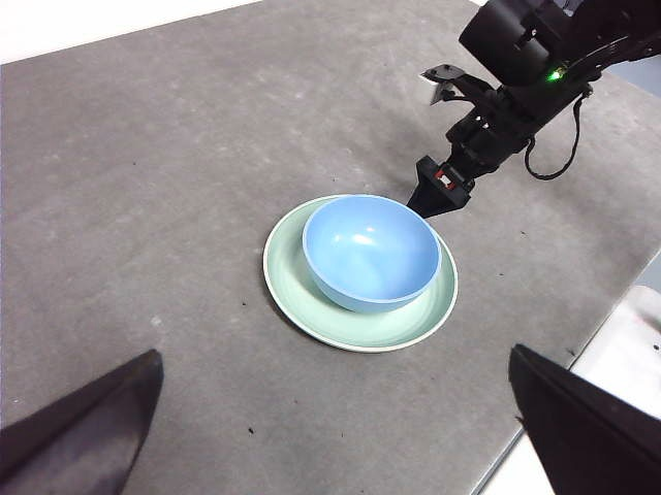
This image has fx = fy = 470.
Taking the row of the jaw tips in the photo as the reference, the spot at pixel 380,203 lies above it.
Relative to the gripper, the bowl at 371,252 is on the right.
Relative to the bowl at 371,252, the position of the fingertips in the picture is lower.
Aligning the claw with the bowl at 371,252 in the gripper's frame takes 3.5 cm to the right and 11.2 cm down.
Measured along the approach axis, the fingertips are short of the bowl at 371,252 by 37.1 cm.
